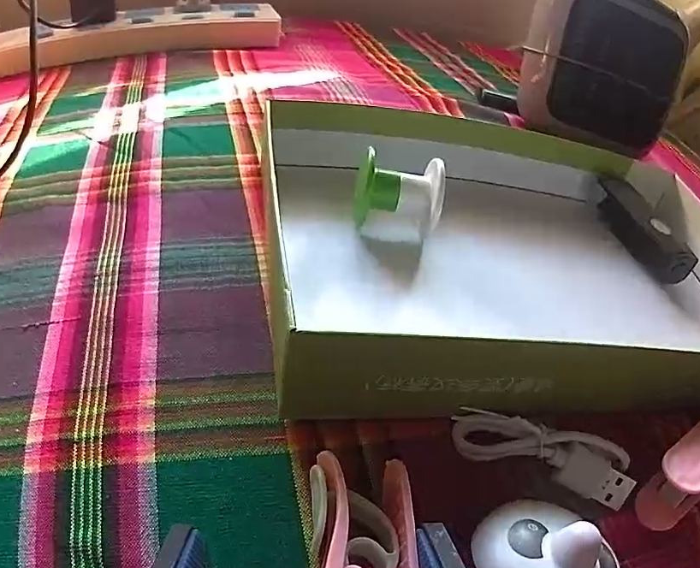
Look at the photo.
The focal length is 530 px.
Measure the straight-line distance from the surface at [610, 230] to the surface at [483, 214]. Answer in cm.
Straight line: 8.3 cm.
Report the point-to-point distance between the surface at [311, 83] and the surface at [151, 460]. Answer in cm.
About 28.8 cm.
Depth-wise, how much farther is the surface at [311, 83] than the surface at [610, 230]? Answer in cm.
Approximately 8.0 cm.
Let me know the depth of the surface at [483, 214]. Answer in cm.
The camera is 24.5 cm from the surface at [483, 214].
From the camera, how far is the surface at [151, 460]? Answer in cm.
Somewhere near 12.8 cm.
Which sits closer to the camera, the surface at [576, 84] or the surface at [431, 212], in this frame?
Closer: the surface at [431, 212]
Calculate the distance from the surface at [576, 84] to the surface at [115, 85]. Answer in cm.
approx 30.6 cm
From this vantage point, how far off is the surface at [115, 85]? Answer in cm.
Roughly 31.9 cm.
